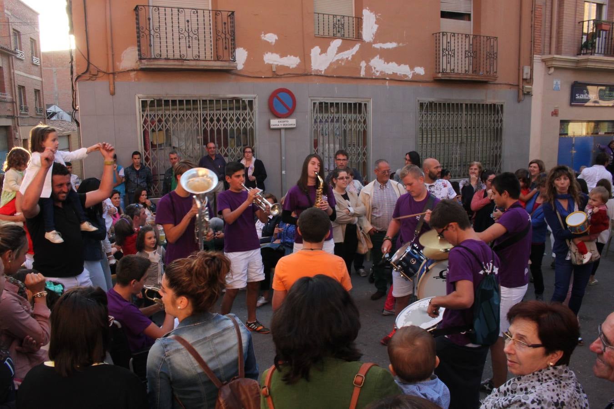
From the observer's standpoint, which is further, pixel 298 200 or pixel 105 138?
pixel 105 138

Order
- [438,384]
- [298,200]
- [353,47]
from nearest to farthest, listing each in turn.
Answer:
[438,384], [298,200], [353,47]

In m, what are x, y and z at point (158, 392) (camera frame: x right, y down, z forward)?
(-0.66, 0.83, 2.20)

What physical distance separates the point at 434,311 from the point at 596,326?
3199mm

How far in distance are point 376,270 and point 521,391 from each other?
4.34m

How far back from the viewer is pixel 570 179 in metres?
5.17

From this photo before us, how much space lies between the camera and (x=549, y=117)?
15.1m

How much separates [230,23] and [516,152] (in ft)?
29.0

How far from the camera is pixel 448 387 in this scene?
10.4 ft

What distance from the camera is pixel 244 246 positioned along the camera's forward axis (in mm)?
5176

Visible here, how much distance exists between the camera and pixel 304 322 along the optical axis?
191 cm

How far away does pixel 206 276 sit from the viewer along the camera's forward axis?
93.5 inches

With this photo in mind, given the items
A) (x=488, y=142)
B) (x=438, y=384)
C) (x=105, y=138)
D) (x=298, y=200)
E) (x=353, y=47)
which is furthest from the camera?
(x=488, y=142)

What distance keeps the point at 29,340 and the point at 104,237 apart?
1915mm

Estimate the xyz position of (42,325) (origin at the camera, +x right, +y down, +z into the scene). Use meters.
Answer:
(-1.51, 0.69, 2.82)

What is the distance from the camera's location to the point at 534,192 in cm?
677

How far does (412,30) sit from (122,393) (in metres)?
11.9

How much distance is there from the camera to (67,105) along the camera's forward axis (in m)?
41.9

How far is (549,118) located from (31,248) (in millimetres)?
14823

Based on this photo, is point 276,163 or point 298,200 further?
point 276,163

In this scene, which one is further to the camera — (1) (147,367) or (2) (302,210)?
(2) (302,210)

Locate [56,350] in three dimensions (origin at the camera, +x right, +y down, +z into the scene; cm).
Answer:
(-105, 61, 208)

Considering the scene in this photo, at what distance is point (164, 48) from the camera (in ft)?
32.9
